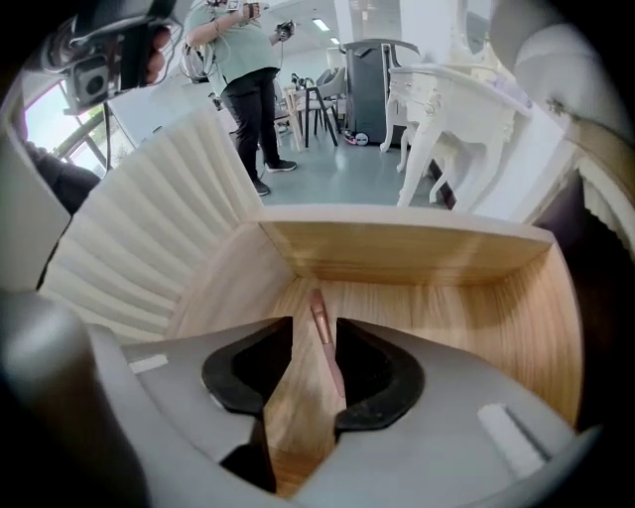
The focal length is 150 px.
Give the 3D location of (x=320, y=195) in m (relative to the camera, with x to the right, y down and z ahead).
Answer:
(0.024, -0.395, 1.050)

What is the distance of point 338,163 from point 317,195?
48.4cm

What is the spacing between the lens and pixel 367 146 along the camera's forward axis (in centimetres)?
135.7

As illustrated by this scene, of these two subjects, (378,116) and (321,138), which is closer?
(378,116)

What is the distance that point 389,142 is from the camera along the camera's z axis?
3.872ft

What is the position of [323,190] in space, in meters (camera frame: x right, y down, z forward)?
(0.048, -0.453, 1.078)

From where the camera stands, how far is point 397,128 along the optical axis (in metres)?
1.112

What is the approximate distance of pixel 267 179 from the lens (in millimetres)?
1289

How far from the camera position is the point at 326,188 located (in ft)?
3.565

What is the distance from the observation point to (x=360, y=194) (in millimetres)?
997

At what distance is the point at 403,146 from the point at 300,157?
100.1 cm

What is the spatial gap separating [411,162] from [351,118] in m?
1.181

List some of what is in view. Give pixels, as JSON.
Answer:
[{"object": "slim pinkish-brown pen", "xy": [320, 318]}, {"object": "open wooden drawer", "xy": [397, 252]}]

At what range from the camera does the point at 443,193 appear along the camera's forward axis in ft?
2.874

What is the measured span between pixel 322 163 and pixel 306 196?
1.610 feet

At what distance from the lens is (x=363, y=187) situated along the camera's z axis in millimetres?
1036

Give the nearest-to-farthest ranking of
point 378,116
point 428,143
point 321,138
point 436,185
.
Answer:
1. point 428,143
2. point 436,185
3. point 378,116
4. point 321,138
